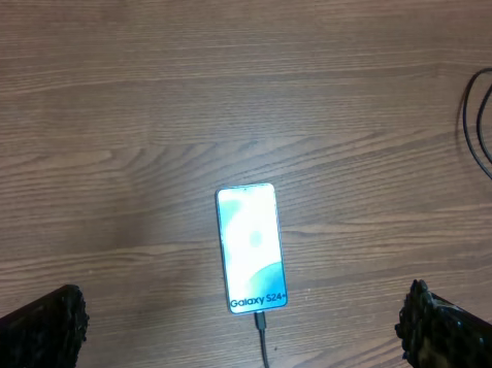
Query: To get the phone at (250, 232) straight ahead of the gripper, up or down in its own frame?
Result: It's down.
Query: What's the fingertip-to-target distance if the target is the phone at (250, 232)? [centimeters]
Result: 33.3 cm from the fingertips.
